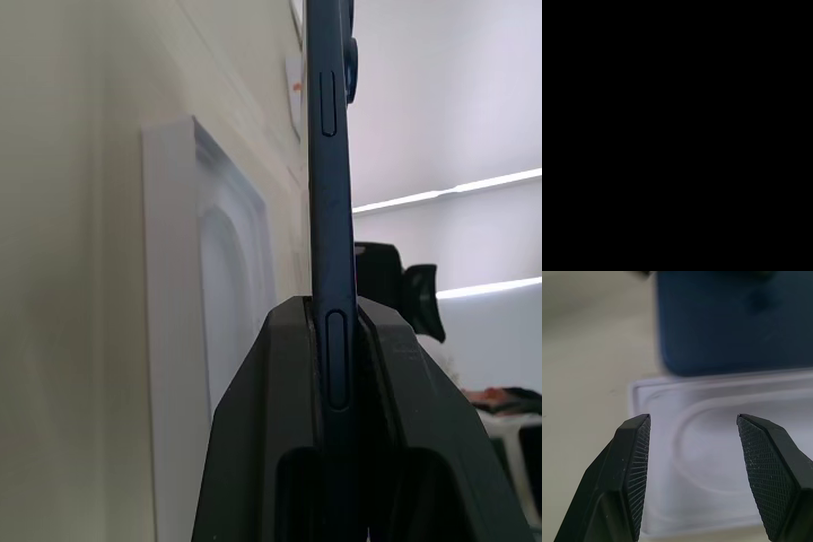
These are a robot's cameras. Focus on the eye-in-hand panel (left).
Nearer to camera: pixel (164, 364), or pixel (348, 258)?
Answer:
pixel (348, 258)
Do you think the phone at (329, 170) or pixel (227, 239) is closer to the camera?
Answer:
phone at (329, 170)
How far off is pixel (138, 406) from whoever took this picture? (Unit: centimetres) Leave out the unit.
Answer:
14.1
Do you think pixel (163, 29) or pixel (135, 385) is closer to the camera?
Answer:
pixel (135, 385)
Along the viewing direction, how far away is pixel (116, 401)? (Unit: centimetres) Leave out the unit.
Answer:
13.1
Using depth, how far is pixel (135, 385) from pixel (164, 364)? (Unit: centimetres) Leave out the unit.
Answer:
1.8
